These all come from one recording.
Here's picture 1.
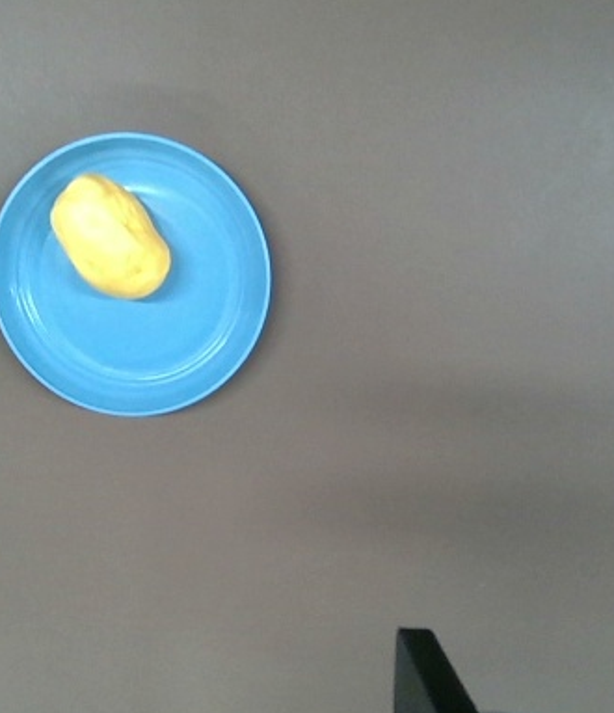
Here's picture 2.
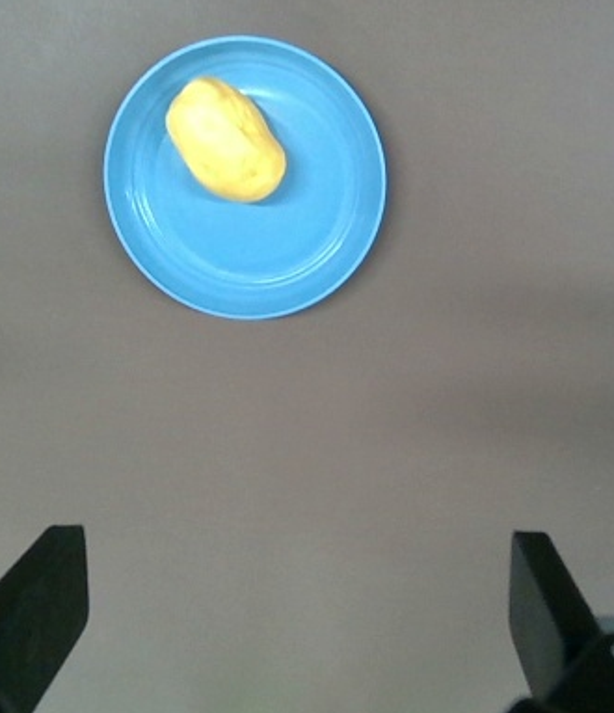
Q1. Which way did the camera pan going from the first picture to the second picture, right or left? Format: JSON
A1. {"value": "left"}

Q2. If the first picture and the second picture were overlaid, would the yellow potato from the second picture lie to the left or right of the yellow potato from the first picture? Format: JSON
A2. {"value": "right"}

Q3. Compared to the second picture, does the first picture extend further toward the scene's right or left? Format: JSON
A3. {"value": "right"}

